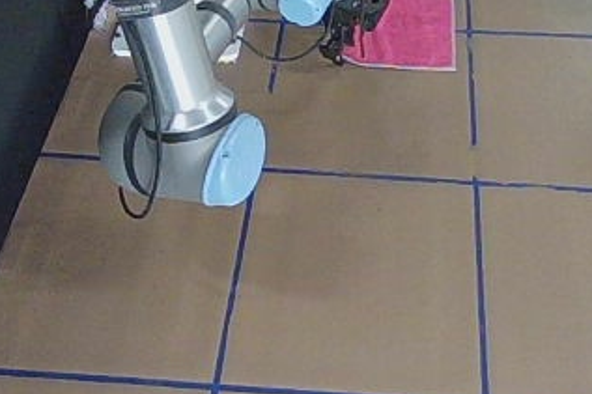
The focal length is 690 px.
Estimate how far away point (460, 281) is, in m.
1.12
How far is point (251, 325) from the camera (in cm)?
108.4
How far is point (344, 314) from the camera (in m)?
1.09
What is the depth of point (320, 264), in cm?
114.3
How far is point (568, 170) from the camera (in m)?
1.26
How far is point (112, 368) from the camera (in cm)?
103.8
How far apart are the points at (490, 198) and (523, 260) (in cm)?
13.3
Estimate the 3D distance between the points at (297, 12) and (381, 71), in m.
0.34
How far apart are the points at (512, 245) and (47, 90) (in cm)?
103.0
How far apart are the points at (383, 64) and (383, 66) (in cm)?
0.5
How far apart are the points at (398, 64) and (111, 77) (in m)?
0.58
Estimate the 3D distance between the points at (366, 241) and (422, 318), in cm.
16.6
